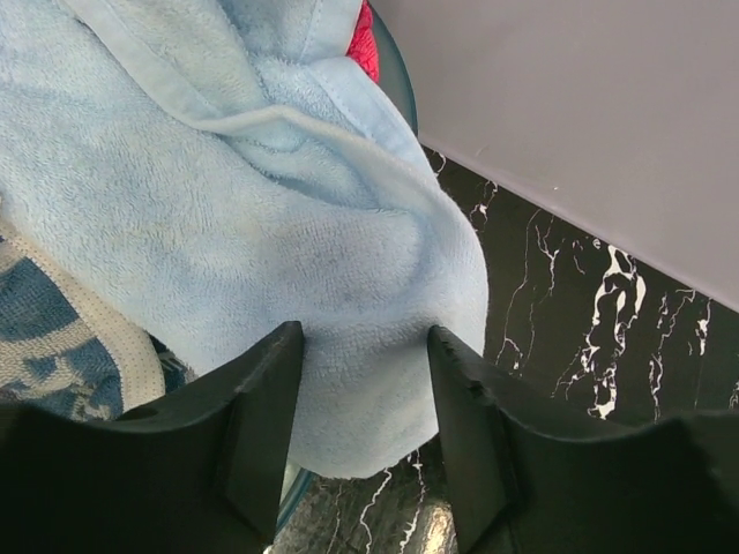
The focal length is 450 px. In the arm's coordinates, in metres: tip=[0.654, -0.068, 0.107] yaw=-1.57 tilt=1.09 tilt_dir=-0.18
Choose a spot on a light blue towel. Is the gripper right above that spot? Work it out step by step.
Light blue towel: at (201, 158)
Spot straight below the gripper: (365, 339)
Gap right in the image ≈ -0.057 m
Gap up in the image ≈ 0.065 m
Image right, in the arm's axes = (cos(yaw), sin(yaw)) = (cos(-1.57), sin(-1.57)) = (0.001, -1.000)
Image up, in the arm's axes = (-sin(yaw), cos(yaw)) = (1.000, 0.001)
Move = gap right · image right + gap up · image up = -0.057 · (0.001, -1.000) + 0.065 · (1.000, 0.001) = (0.065, 0.057) m
Goal = tip + move = (0.654, -0.068) + (0.065, 0.057) = (0.719, -0.011) m
Distance to move = √(0.065² + 0.057²) = 0.086 m
Lined up (within 0.02 m)? 0.086 ≥ 0.02, so no
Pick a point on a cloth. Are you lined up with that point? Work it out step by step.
Cloth: at (363, 49)
Spot straight below the gripper: (365, 339)
Gap right in the image ≈ -0.004 m
Gap up in the image ≈ 0.107 m
Image right, in the arm's axes = (cos(yaw), sin(yaw)) = (cos(-1.57), sin(-1.57)) = (0.001, -1.000)
Image up, in the arm's axes = (-sin(yaw), cos(yaw)) = (1.000, 0.001)
Move = gap right · image right + gap up · image up = -0.004 · (0.001, -1.000) + 0.107 · (1.000, 0.001) = (0.107, 0.004) m
Goal = tip + move = (0.654, -0.068) + (0.107, 0.004) = (0.761, -0.064) m
Distance to move = √(0.107² + 0.004²) = 0.107 m
Lined up (within 0.02 m)? 0.107 ≥ 0.02, so no
